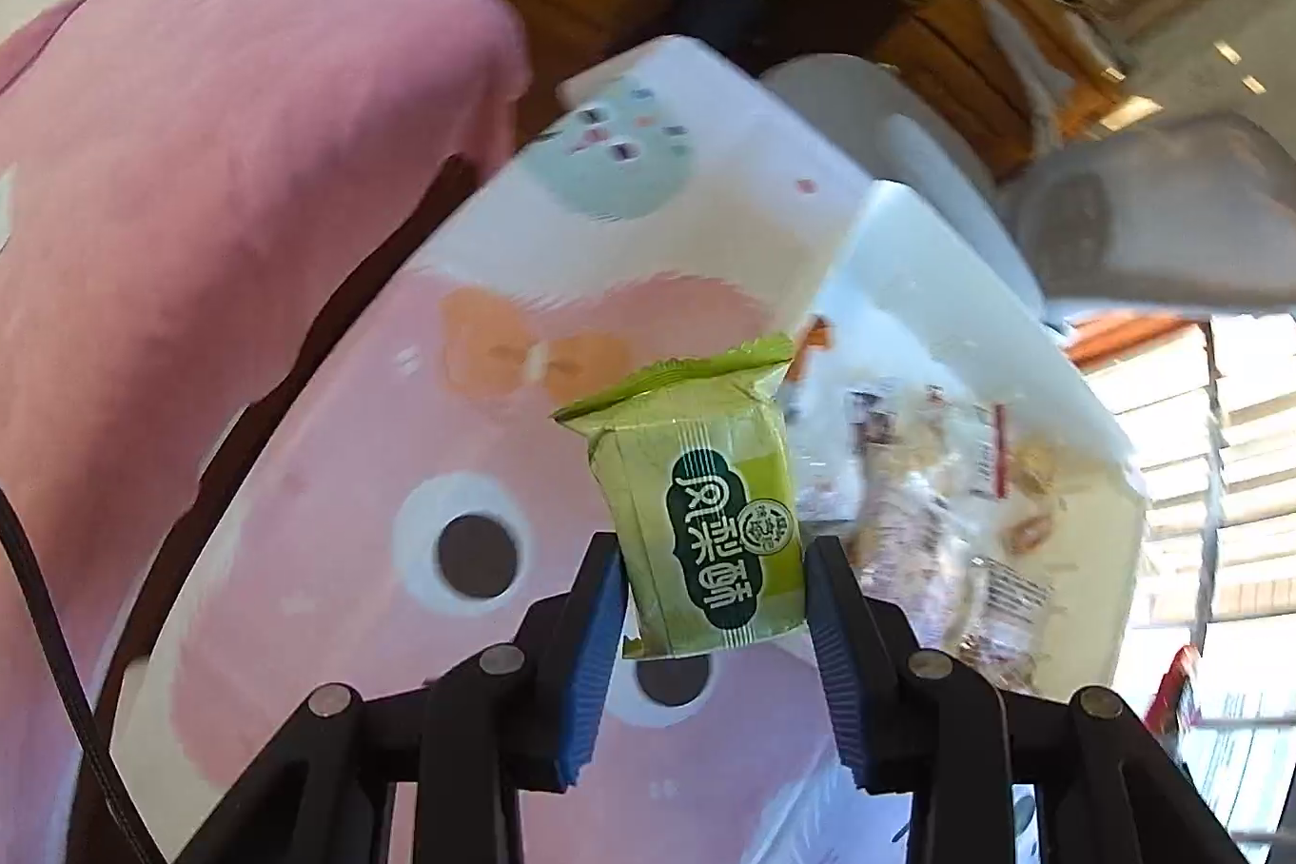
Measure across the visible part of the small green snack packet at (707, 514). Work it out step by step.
Actual span: about 5.8 cm
Endpoints: (669, 362), (741, 645)
Apparent span = sqrt((741 - 669)^2 + (645 - 362)^2) = 292 px
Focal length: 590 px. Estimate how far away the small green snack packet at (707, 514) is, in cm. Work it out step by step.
Distance = focal length * actual span / apparent span = 590 * 5.8 / 292 = 11.7 cm
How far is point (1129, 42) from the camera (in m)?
0.772
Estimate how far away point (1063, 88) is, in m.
0.742
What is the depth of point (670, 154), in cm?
36.3
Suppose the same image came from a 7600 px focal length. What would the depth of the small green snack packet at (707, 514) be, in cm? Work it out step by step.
Distance = focal length * actual span / apparent span = 7600 * 5.8 / 292 = 151.0 cm
